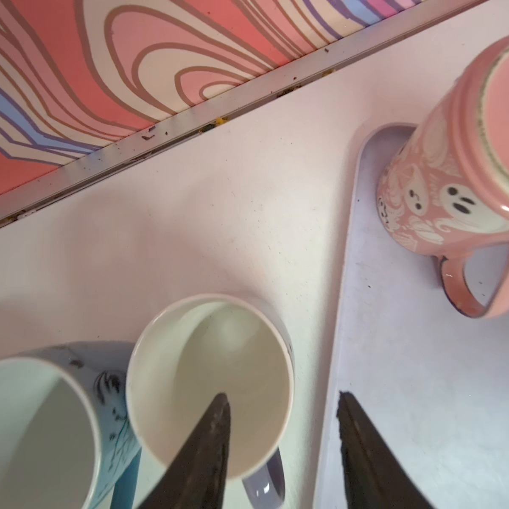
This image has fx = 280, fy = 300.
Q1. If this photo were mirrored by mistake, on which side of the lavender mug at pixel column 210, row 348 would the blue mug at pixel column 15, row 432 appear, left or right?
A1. right

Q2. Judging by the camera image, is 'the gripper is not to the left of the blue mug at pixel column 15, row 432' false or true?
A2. true

